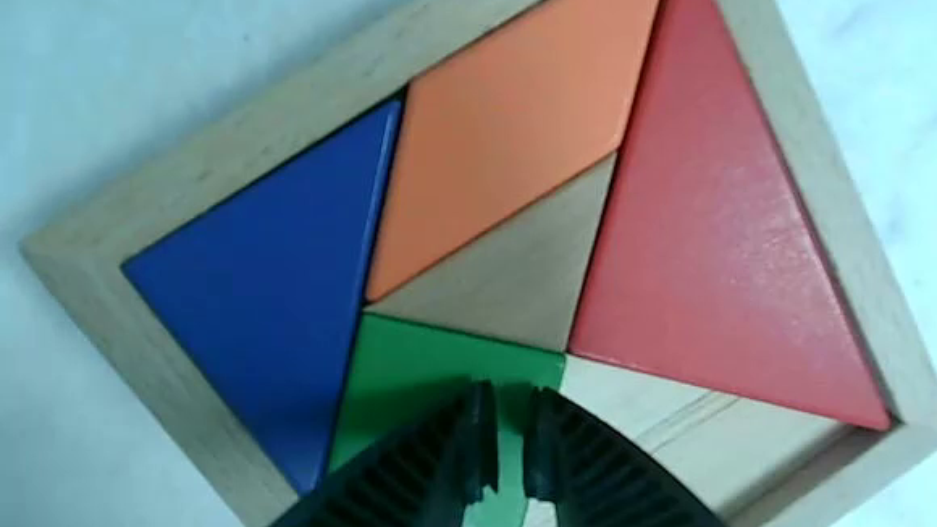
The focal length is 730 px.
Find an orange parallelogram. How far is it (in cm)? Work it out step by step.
Pixel: (517, 113)
Edges: (474, 43), (561, 183)
Apparent size = sqrt((561 - 474)^2 + (183 - 43)^2) = 165 px
True size: about 2.6 cm
Distance = focal length * true size / apparent size = 730 * 2.6 / 165 = 11.5 cm
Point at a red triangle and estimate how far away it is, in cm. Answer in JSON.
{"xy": [711, 243], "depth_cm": 12.8}
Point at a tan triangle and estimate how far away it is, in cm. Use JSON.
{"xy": [503, 280], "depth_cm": 12.1}
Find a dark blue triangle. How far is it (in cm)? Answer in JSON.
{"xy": [267, 306], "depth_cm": 11.4}
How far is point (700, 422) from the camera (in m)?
0.142
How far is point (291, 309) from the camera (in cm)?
11.5
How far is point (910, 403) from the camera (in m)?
0.144
